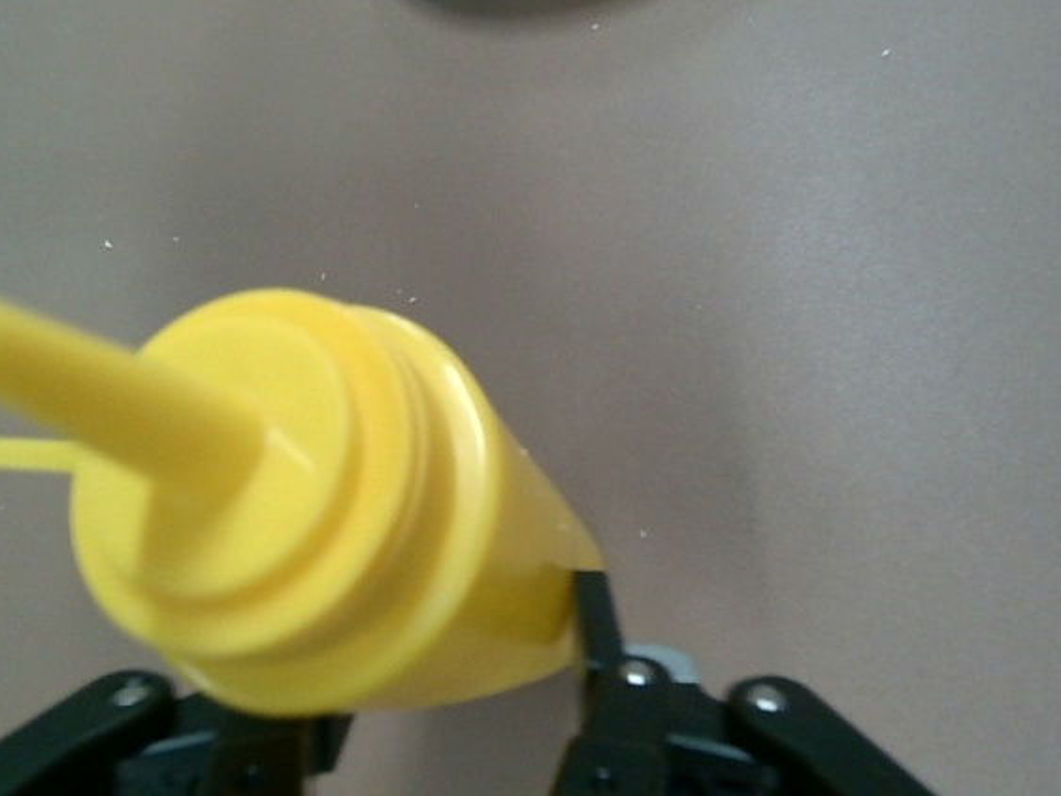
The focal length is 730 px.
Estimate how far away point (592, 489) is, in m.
0.21
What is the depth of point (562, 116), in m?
0.27
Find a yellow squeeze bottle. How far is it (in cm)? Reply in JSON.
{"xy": [313, 514], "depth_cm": 7.2}
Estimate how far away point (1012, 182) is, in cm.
20.6
